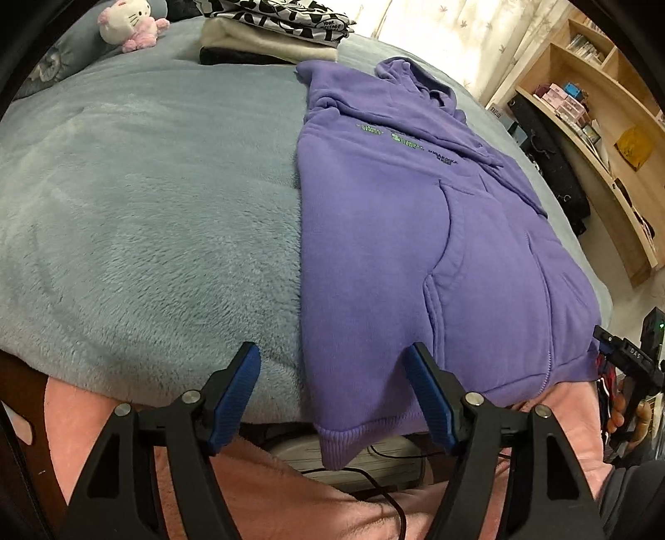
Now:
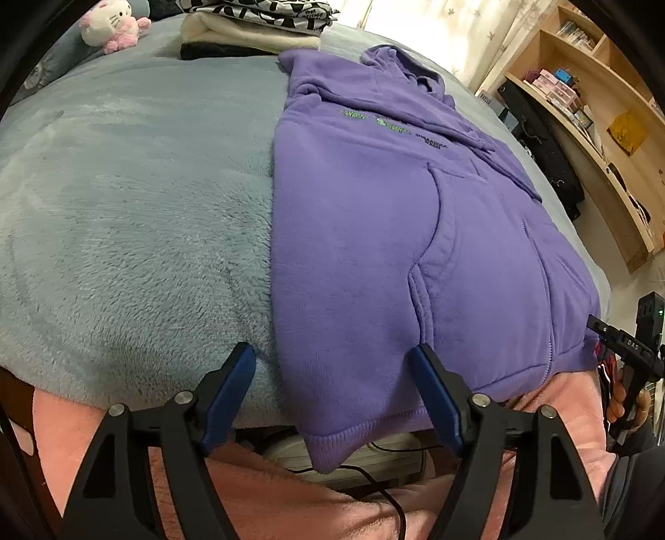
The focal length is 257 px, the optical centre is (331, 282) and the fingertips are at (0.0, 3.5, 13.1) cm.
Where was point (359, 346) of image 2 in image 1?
[379, 346]
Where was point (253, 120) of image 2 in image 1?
[275, 130]
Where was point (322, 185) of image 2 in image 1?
[345, 198]
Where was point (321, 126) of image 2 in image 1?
[340, 141]
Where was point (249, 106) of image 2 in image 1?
[271, 116]
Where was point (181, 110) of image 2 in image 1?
[204, 116]
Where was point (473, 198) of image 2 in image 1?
[481, 214]
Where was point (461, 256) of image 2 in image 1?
[470, 269]
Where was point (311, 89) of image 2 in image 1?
[330, 102]
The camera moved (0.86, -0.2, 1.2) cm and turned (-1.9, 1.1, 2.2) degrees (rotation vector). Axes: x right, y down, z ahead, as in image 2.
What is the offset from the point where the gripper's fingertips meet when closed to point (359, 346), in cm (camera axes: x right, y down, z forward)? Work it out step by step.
Match in image 1: (379, 346)
Lens distortion: too large to triangulate
Depth ≈ 10.4 cm
Right of the camera = (x − centre x) × depth / focal length = (359 − 331) × 10.4 / 257 = 1.1 cm
Down from the camera = (y − centre y) × depth / focal length = (346 − 282) × 10.4 / 257 = 2.6 cm
From the fingertips = (right, down, depth) − fingertips = (1.1, 2.6, 10.4) − (0.0, 3.5, 13.1) = (1.1, -0.9, -2.7) cm
Is that point where the fingertips would close? maybe
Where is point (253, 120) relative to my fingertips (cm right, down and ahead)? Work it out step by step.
Match in image 1: (275, 130)
Lens distortion: too large to triangulate
Depth ≈ 17.9 cm
Right of the camera ≈ -6.6 cm
Down from the camera ≈ -13.8 cm
From the fingertips = (right, down, depth) − fingertips = (-6.6, -13.8, 17.9) − (0.0, 3.5, 13.1) = (-6.6, -17.3, 4.8) cm
Is that point where the fingertips would close? no
